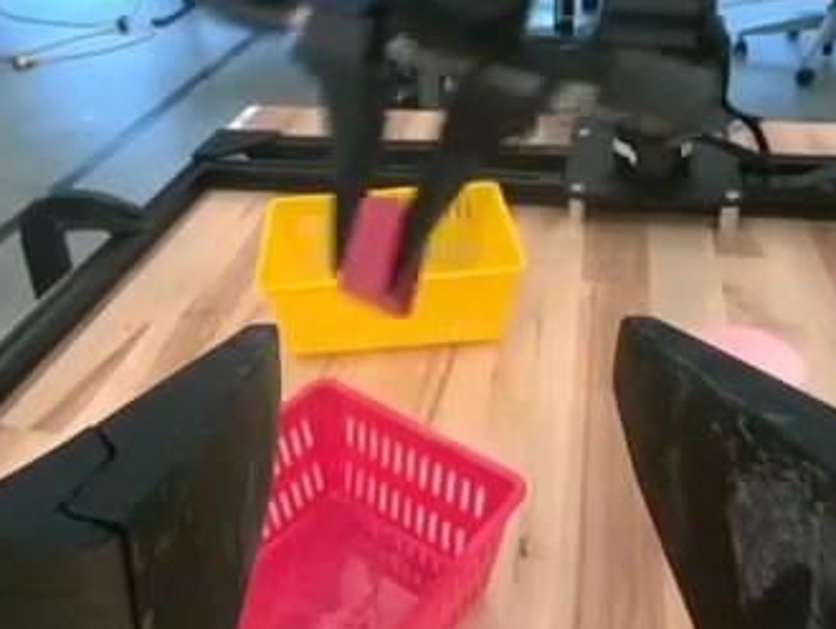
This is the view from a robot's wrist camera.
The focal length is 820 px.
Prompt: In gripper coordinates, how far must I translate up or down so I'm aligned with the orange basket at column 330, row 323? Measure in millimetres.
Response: The gripper should go 163 mm down.

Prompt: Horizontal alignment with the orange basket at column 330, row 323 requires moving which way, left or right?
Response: It's left for the orange basket at column 330, row 323.

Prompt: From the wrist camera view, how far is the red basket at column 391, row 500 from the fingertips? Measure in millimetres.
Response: Around 277 mm to the red basket at column 391, row 500.

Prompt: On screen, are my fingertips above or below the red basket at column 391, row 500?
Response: In the photo, the fingertips are above the red basket at column 391, row 500.

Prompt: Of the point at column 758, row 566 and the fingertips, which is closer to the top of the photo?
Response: The fingertips are closer to the top edge than the point at column 758, row 566.

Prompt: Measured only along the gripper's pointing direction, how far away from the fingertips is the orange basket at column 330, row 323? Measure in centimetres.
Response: Roughly 32.5 cm.

